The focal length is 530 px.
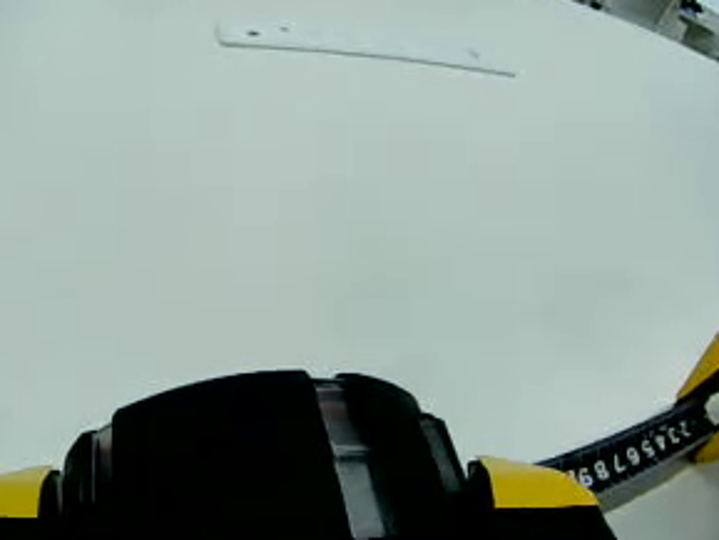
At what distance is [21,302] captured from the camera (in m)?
0.17

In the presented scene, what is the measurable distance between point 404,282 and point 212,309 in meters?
0.09

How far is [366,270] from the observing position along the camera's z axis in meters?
0.24

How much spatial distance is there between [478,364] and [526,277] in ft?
0.23

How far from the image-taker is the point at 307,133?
0.31m

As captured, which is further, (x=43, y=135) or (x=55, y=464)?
(x=43, y=135)

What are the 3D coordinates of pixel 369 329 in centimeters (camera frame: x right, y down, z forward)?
(0.4, 2.4, 21.5)

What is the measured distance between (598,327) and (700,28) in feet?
15.65

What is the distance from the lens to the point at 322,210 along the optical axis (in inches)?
10.37

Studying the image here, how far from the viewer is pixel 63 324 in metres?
0.17

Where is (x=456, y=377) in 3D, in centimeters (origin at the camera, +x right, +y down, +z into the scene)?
(4.0, 4.3, 20.8)

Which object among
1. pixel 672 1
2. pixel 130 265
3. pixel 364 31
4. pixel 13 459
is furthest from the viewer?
pixel 672 1

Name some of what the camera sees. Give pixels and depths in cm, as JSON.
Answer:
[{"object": "case", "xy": [255, 516], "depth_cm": 7.3}]

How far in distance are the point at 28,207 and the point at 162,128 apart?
3.87 inches

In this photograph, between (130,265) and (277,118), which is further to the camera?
(277,118)

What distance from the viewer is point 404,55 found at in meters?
0.46

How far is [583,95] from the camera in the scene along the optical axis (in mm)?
524

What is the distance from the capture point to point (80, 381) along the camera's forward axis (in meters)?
0.16
